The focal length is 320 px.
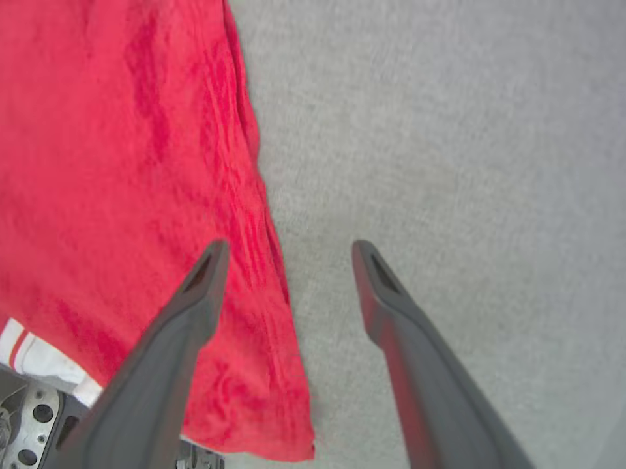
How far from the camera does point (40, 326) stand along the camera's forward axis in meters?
0.166

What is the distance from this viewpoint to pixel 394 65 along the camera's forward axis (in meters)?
0.176

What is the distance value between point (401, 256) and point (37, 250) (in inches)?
8.07

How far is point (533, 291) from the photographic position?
0.197 m

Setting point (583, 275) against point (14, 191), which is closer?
point (14, 191)

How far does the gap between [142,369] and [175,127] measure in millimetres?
136

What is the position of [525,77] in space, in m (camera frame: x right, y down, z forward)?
(0.121, -0.090, 0.186)

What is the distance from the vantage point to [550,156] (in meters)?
0.191

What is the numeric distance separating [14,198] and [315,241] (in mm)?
170

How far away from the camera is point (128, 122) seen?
0.526ft

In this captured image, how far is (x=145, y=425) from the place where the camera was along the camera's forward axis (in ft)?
0.177

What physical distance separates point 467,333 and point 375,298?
0.137 m

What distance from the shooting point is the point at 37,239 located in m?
0.162

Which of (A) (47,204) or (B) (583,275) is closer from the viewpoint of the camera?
(A) (47,204)

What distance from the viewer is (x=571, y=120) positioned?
0.630ft

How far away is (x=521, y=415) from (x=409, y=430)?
0.614ft

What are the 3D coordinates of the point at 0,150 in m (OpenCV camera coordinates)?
(-0.173, -0.047, 0.156)

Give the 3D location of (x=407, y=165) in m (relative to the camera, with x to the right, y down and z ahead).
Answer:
(0.052, -0.039, 0.181)

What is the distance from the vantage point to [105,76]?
0.514 ft

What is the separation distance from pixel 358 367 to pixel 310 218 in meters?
0.093
